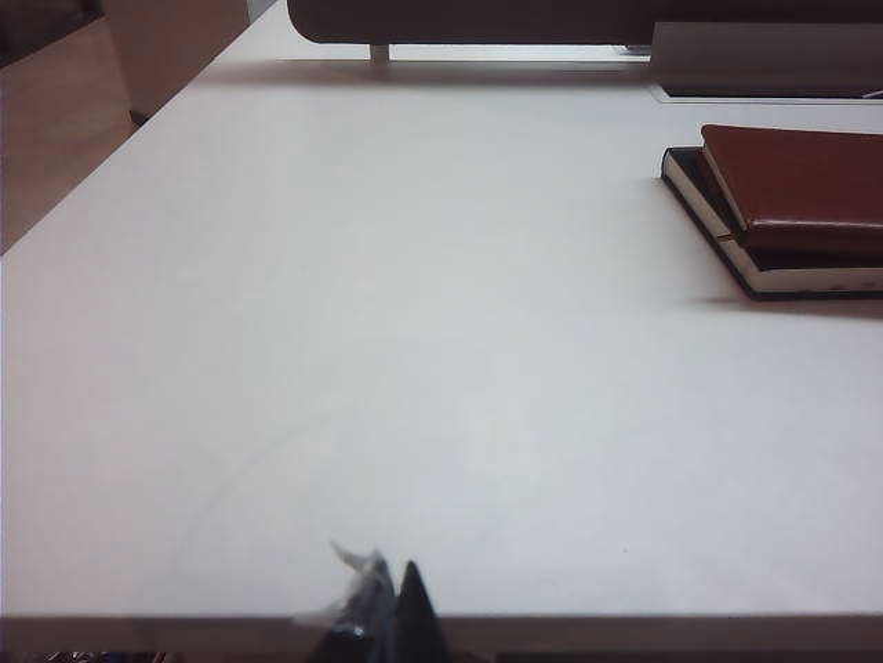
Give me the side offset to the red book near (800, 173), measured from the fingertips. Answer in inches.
right: 8.9 in
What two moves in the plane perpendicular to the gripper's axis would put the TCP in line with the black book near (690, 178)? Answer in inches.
right: 6.9 in, then down: 1.6 in
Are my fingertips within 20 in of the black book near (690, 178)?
yes
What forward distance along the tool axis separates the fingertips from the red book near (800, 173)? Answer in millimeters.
337 mm
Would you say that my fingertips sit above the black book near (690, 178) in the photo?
no
